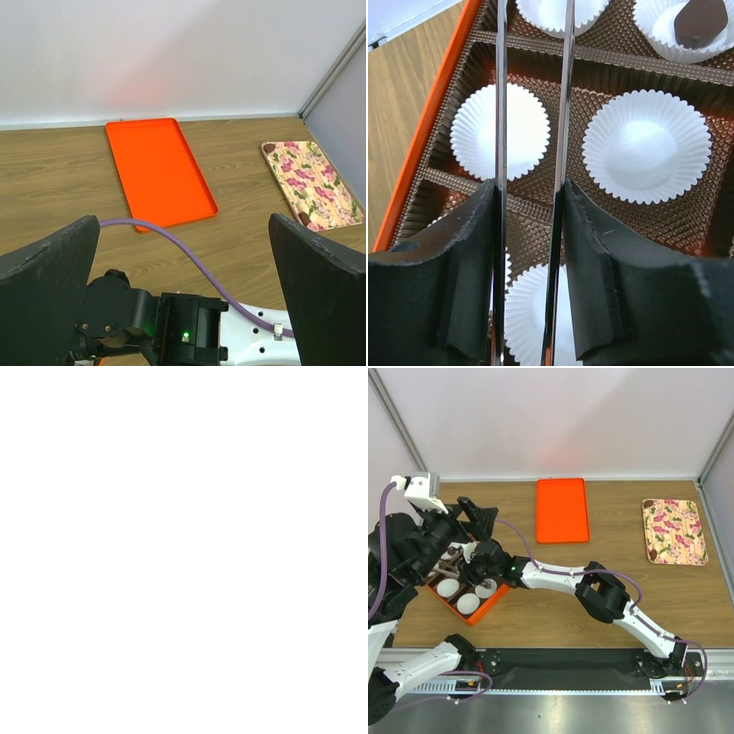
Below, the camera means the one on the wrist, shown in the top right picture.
I'd like to know the width of the empty paper cup at 646,146. A rough figure will do. 0.07 m
